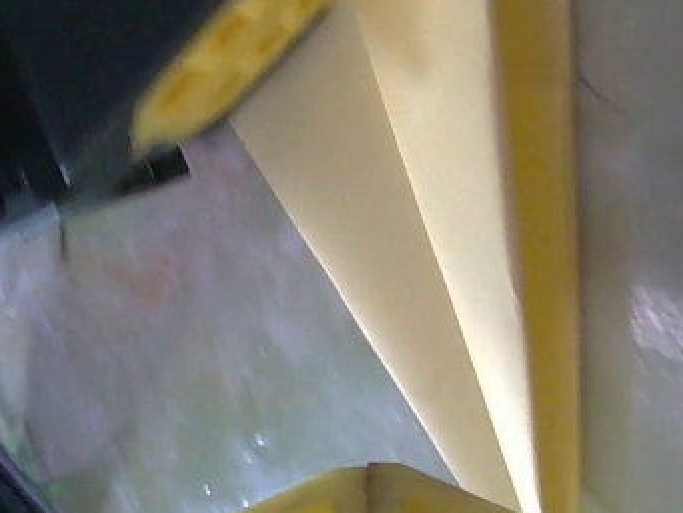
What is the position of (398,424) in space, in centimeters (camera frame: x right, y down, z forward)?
(1.2, 3.4, 16.3)

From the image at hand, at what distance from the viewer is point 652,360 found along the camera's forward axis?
11.3cm

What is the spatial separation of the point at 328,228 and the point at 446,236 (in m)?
0.033

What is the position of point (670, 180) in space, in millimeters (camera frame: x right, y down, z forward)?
(44, -10, 103)

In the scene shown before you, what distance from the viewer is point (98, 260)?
25.9 centimetres

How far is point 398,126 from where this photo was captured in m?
0.138

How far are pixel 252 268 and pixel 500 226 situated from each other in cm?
7.7

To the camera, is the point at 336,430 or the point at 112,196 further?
the point at 336,430

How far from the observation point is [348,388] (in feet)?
0.565

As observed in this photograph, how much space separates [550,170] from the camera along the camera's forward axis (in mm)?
117

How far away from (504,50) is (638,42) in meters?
0.021

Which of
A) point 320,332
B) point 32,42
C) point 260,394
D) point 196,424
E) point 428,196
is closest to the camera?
point 32,42

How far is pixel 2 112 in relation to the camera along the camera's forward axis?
112mm

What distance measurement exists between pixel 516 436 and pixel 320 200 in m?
0.060

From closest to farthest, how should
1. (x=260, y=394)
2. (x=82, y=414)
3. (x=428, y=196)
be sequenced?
(x=428, y=196), (x=260, y=394), (x=82, y=414)

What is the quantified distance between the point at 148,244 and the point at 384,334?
9.6 cm

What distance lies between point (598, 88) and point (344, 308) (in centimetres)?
7.6

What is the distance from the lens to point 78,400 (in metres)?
0.313

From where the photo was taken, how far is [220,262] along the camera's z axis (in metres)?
0.199

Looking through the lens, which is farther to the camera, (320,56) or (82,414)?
(82,414)

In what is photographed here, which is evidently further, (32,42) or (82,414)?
(82,414)

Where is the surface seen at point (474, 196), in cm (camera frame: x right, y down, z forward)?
(2.2, -1.0, 12.9)

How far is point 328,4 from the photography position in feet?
0.450
